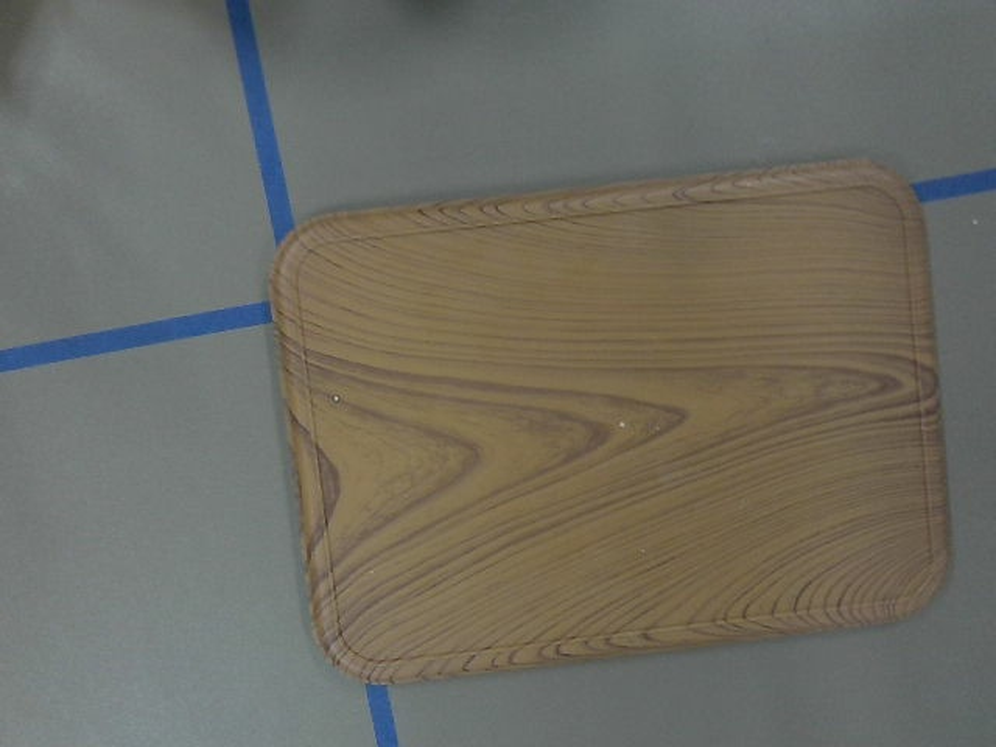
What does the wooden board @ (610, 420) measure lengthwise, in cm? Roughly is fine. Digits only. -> 30
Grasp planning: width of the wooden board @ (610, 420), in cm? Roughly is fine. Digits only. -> 21
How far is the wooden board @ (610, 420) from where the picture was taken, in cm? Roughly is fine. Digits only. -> 33
